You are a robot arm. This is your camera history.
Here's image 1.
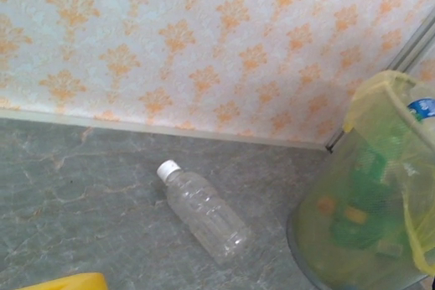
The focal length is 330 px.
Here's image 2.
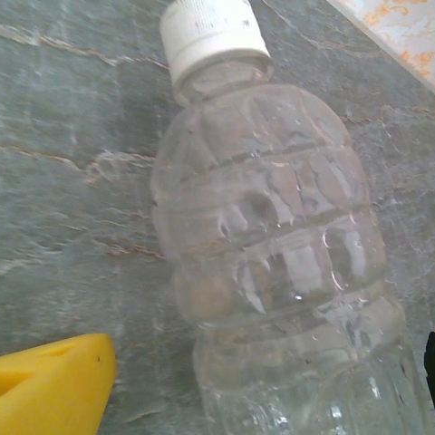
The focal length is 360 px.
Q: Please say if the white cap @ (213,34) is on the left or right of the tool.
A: left
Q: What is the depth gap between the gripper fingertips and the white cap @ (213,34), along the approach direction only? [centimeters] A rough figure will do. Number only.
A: 4
